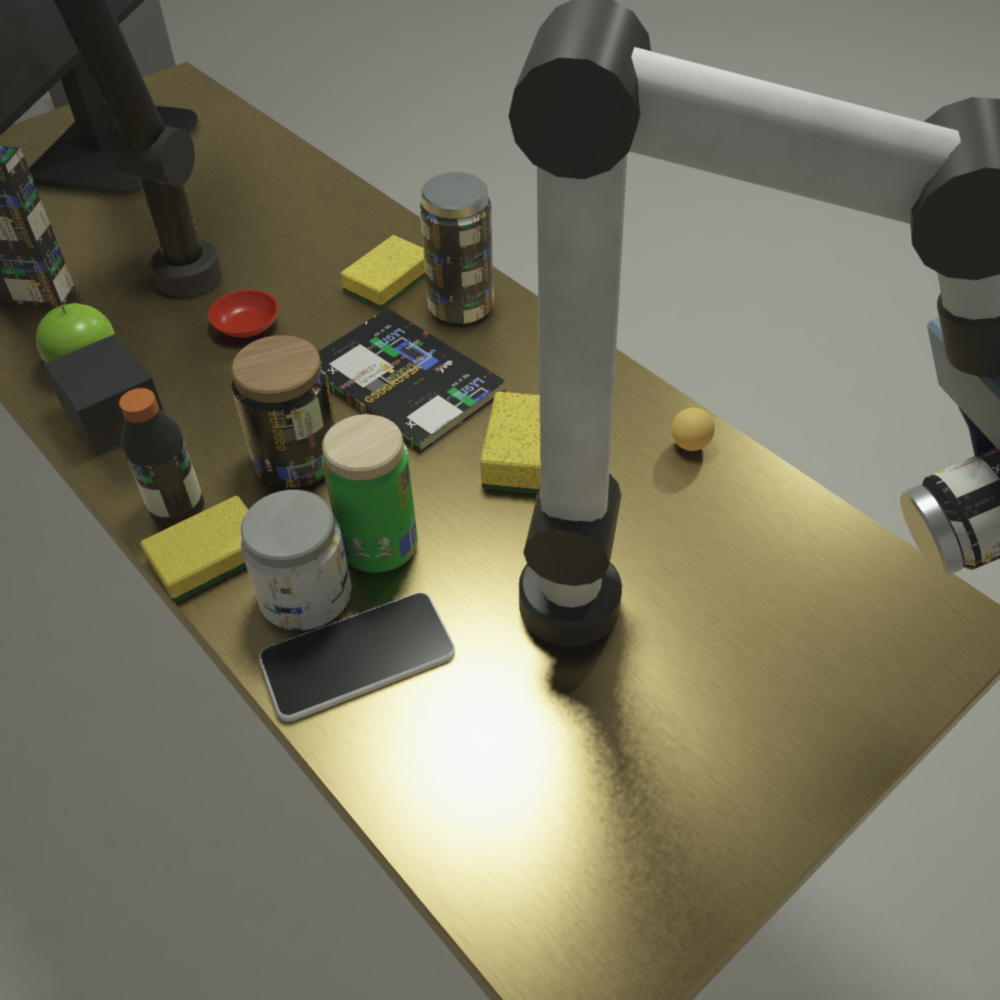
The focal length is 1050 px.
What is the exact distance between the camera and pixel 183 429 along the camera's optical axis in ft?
3.576

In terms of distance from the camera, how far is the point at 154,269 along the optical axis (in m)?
1.225

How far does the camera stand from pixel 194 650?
2.014 metres

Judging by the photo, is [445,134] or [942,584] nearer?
[942,584]

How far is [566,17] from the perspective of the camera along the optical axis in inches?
22.11

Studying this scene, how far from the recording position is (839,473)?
2293 millimetres

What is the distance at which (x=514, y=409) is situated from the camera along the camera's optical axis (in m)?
1.043

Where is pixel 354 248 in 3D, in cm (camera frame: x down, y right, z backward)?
(-31.3, -18.1, -130.1)

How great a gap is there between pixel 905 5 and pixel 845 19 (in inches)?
10.50

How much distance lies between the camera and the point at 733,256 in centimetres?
283.7

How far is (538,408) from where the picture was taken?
41.08 inches

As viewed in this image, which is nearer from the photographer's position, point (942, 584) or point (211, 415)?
point (942, 584)

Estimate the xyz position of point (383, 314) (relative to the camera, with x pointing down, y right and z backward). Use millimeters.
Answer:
(-211, -132, -1189)

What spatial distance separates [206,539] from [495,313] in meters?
0.445

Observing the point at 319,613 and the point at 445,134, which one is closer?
the point at 319,613

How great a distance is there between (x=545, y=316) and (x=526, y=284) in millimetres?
2147

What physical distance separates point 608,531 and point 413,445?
1.012 ft
